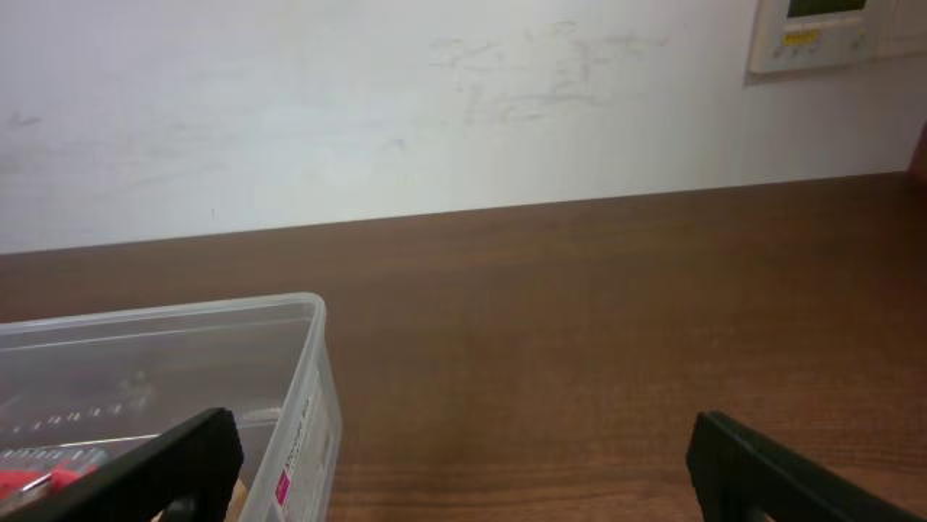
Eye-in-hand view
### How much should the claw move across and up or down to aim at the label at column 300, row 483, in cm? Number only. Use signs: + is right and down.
-7.4, +11.4

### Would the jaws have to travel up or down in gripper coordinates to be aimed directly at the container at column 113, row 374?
down

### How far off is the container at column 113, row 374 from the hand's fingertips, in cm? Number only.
31.5

